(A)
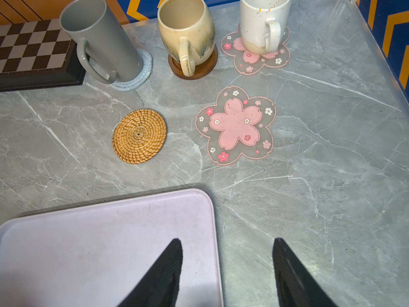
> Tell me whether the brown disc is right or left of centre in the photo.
Left
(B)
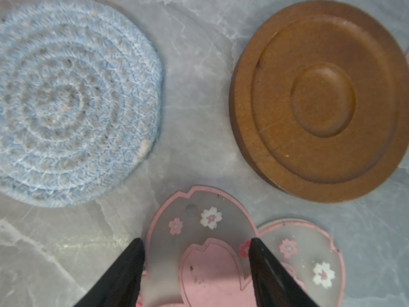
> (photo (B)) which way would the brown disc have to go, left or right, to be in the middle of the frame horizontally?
Left
